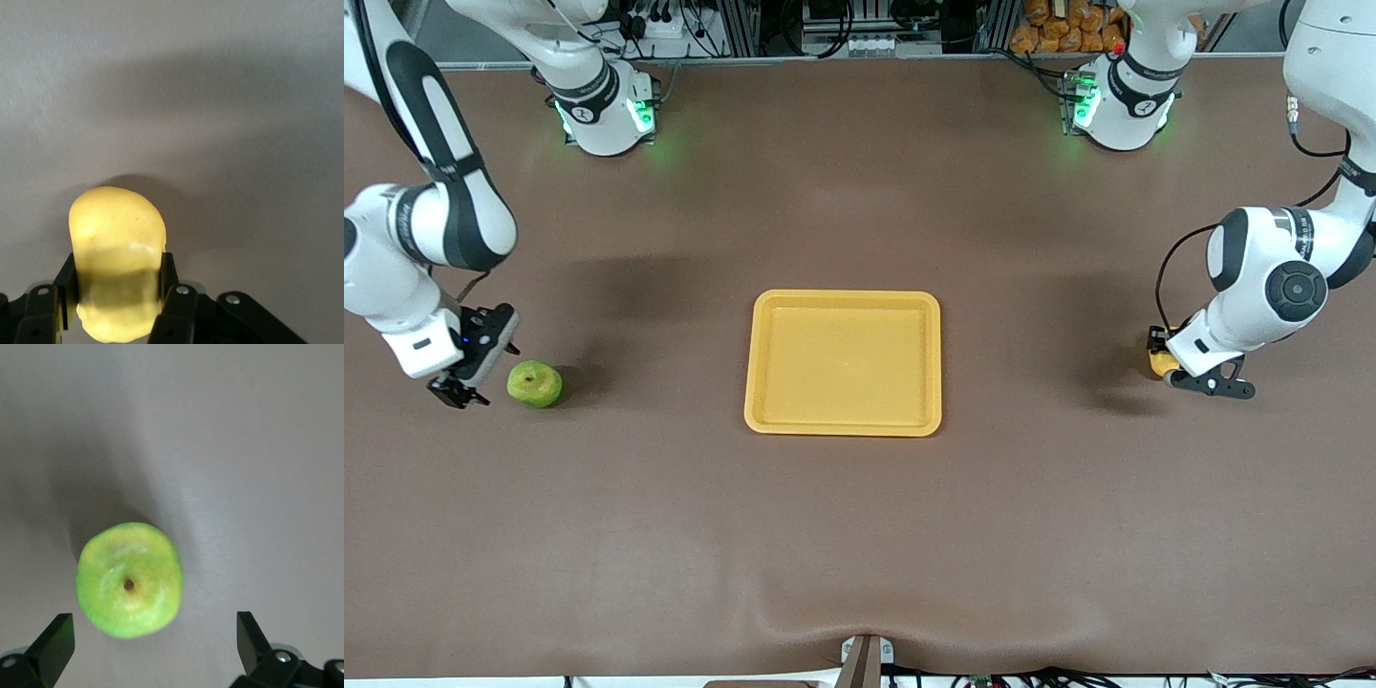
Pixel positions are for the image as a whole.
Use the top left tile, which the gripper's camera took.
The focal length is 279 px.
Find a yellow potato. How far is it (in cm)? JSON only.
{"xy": [115, 244], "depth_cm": 14.3}
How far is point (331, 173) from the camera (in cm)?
16.9
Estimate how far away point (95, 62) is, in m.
0.15
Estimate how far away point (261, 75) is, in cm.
15.3
